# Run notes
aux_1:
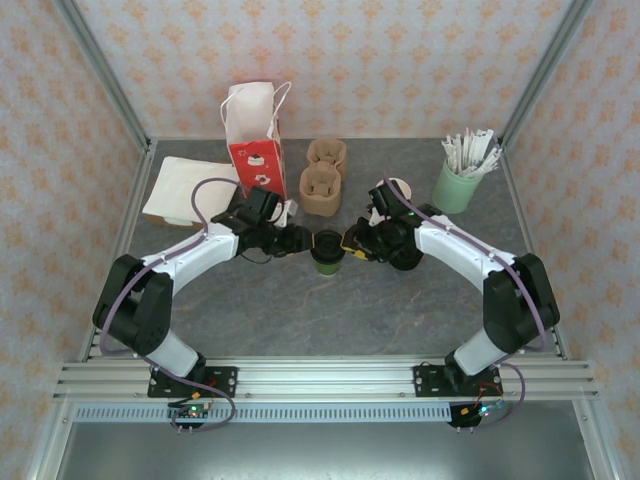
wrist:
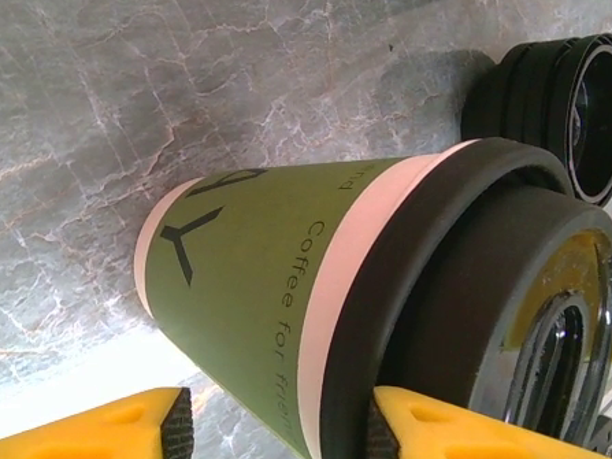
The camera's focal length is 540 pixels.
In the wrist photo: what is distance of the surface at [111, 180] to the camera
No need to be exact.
Judging by eye, the surface at [111, 180] is 17 cm from the camera.
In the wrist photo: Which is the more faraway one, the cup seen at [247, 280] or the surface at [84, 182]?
Given the cup seen at [247, 280] and the surface at [84, 182], the farther one from the lens is the surface at [84, 182].
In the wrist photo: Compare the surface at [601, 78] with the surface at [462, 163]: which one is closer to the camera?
Depth-wise, of the surface at [601, 78] and the surface at [462, 163], the nearer is the surface at [462, 163].
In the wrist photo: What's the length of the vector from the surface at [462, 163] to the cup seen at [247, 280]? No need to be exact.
Straight-line distance, the surface at [462, 163] to the cup seen at [247, 280]: 5 cm.
